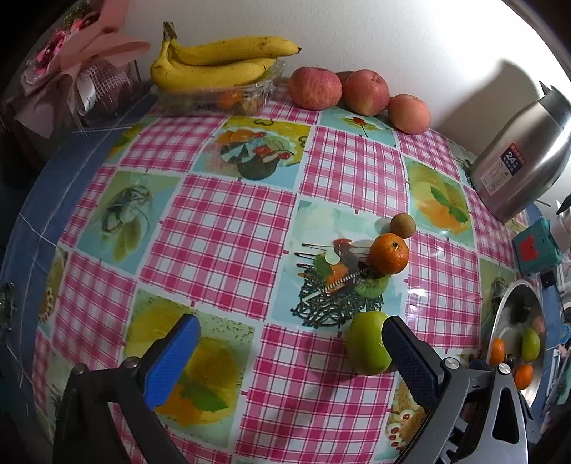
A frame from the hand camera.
> I wonder if pixel (208, 404) is further away from the camera than pixel (247, 141). Write 1 for yes and 0 for no.
0
> I wonder if pixel (287, 80) is further away from the camera than pixel (429, 240). Write 1 for yes and 0 for no.
1
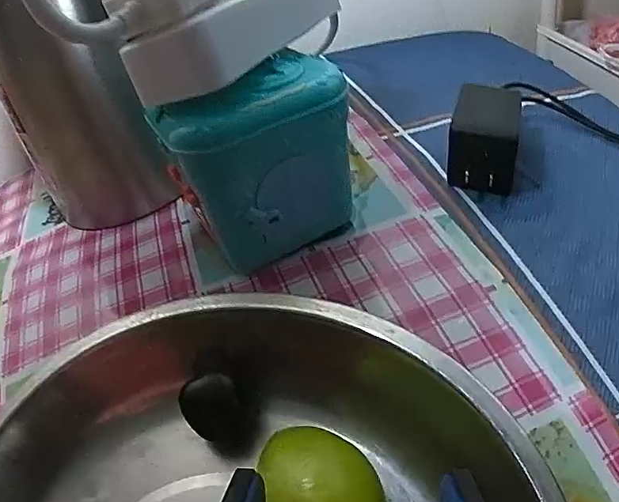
> I wonder if pixel (148, 228) is further away from the camera than pixel (312, 227). Write 1 for yes and 0 for no.
1
> I wonder if pixel (230, 242) is further away from the camera than pixel (222, 366). Write 1 for yes and 0 for no.
1
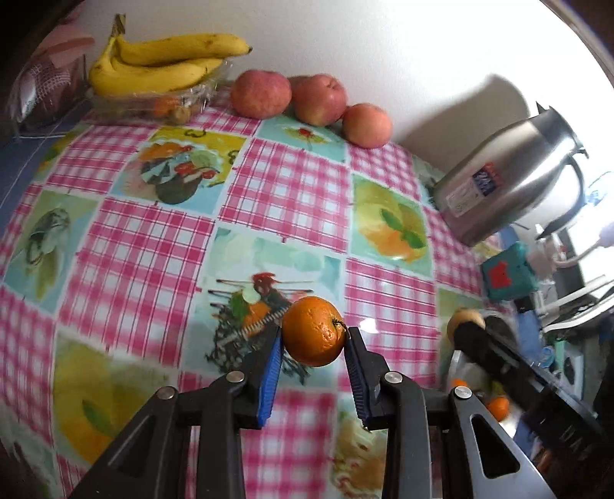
> I wonder if pixel (410, 191) is further away from the camera than pixel (162, 372). Write 1 for yes and 0 for no.
1
> I wonder if pixel (456, 151) is further away from the camera than pixel (191, 189). Write 1 for yes and 0 for no.
1
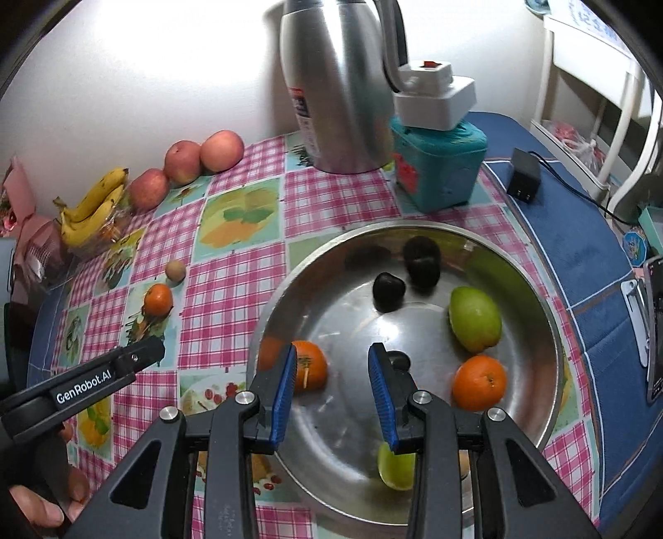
> I wonder if pixel (197, 317) is further away from the camera than pixel (474, 336). Write 1 for yes and 0 for no.
1
> I wonder if pixel (463, 211) is further away from the camera than pixel (520, 253). Write 1 for yes and 0 for no.
1
